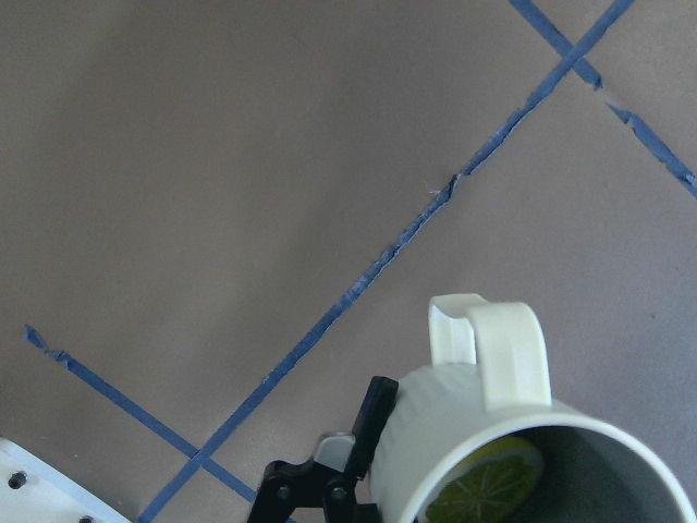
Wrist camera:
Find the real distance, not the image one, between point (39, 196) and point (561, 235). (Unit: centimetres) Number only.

36.7

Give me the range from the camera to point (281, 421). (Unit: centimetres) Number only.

38.8

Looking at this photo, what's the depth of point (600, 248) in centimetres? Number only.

36.6

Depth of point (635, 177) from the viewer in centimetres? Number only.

35.5

